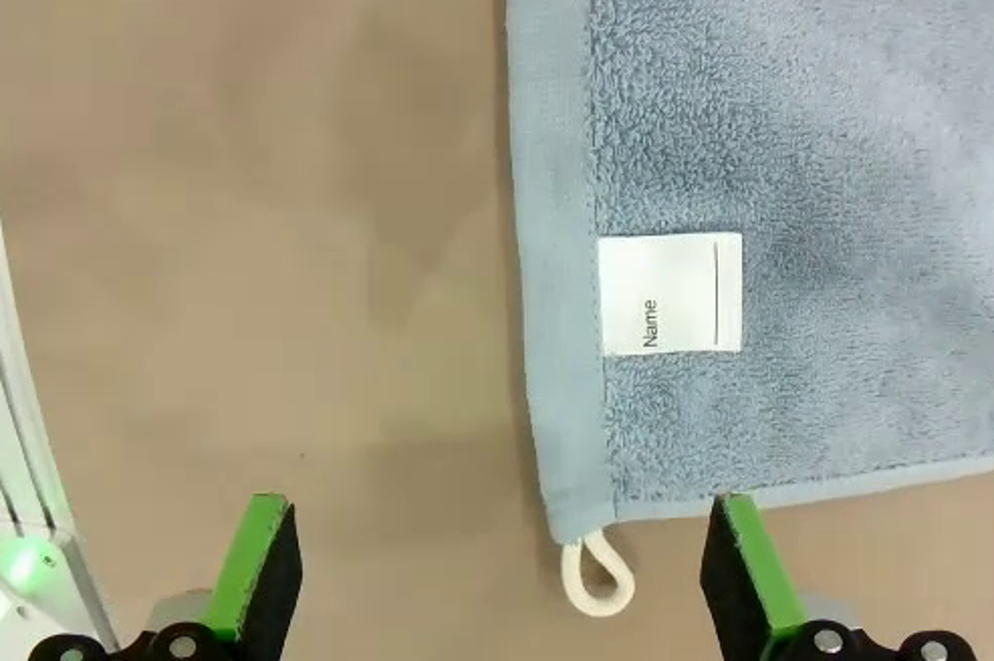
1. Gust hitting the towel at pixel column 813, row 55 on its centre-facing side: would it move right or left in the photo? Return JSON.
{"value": "right"}
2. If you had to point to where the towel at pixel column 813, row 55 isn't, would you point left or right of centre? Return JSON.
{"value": "left"}
